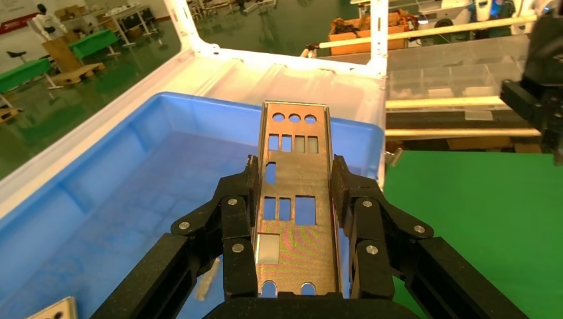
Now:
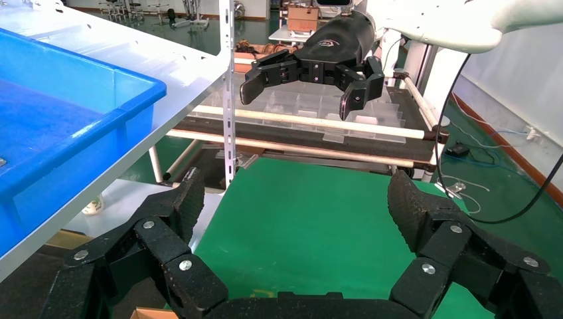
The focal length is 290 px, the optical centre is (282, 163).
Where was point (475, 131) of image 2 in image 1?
out of view
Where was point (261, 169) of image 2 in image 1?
[410, 164]
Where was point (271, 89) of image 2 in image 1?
[389, 70]
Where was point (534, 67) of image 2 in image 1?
out of view
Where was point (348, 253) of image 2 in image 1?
out of view
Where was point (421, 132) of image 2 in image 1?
out of view
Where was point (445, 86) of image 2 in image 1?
out of view
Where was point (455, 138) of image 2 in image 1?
out of view
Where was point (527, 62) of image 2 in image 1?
out of view
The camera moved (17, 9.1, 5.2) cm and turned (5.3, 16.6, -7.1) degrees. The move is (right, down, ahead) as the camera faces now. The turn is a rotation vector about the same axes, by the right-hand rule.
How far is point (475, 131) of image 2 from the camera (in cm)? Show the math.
Same point in image 1: out of view, so can't triangulate
Depth by eye ≈ 301.2 cm
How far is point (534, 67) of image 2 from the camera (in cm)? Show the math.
Same point in image 1: out of view, so can't triangulate
Depth by eye ≈ 252.8 cm
